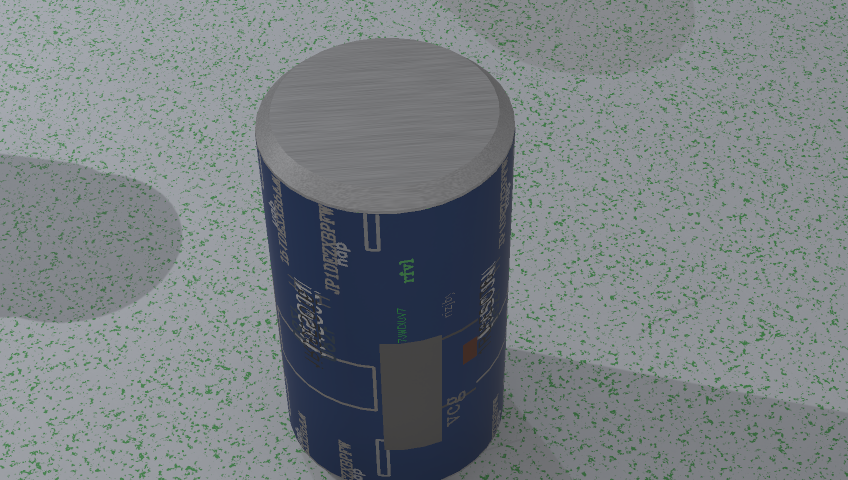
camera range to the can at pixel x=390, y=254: 37 cm
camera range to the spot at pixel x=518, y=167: 54 cm
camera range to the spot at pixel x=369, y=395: 41 cm
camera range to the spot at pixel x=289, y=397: 44 cm
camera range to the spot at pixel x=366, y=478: 43 cm
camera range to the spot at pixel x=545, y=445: 45 cm
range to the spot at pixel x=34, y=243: 52 cm
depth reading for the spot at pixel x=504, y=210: 38 cm
